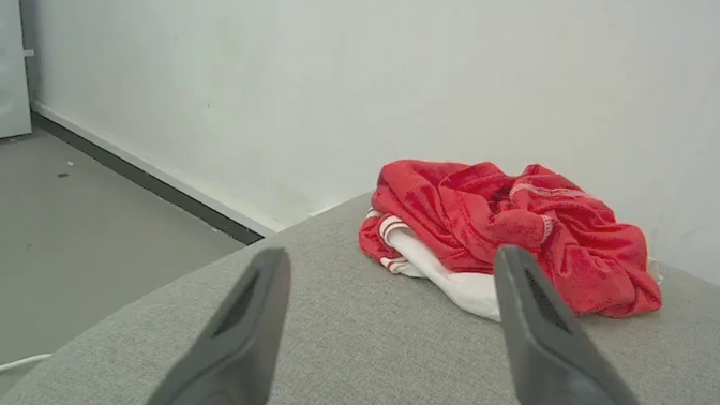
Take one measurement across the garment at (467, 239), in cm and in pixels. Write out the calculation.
Actual size ≈ 23.1 cm
Edge pixels: (359, 236), (645, 245)
Size in the image = √((645 - 359)² + (245 - 236)²) = 286 px
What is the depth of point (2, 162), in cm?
129.1
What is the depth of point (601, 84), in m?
0.65
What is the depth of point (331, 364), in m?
0.31
